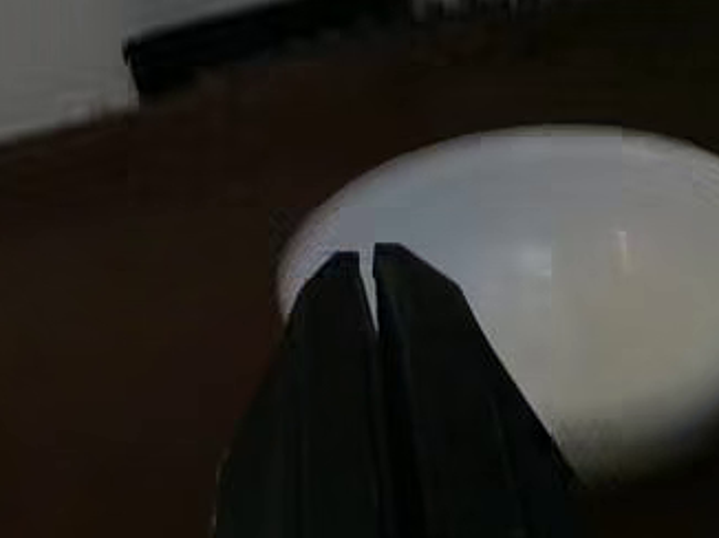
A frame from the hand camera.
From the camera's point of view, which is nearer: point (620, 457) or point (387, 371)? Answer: Point (387, 371) sits closer.
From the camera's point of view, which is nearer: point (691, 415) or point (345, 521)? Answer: Point (345, 521) sits closer.
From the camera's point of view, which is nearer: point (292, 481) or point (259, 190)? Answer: Point (292, 481) sits closer.
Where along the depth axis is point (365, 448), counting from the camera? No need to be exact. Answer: I'd estimate 0.08 metres.
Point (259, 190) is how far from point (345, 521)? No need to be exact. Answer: Close to 0.39 metres.
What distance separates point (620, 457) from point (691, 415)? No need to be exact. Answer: About 0.02 metres.
